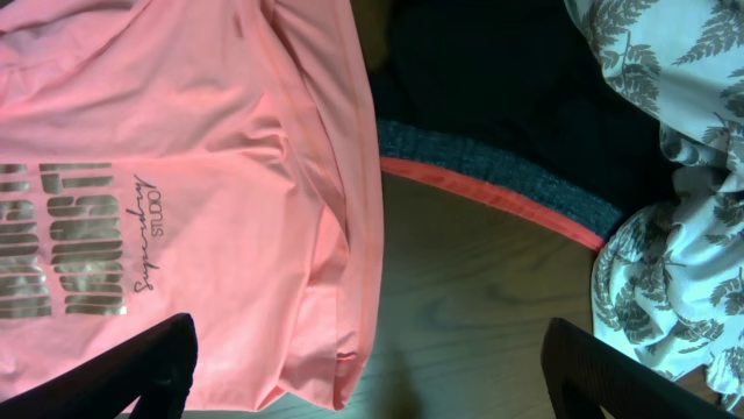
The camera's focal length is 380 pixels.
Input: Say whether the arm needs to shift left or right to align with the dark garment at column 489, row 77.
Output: right
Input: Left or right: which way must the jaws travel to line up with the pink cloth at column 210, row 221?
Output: left
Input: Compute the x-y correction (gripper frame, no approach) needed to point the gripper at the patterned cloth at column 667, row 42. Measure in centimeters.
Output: right 21.2, up 6.7
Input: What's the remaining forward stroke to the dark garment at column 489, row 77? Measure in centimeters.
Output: 28.6
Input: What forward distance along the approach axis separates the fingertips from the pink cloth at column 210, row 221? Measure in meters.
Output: 0.244
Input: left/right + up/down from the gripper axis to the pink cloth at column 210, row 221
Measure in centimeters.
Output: left 15.0, down 8.8
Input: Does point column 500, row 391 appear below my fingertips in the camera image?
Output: yes
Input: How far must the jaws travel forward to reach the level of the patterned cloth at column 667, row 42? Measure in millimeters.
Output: 221
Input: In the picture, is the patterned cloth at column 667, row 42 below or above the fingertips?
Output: above
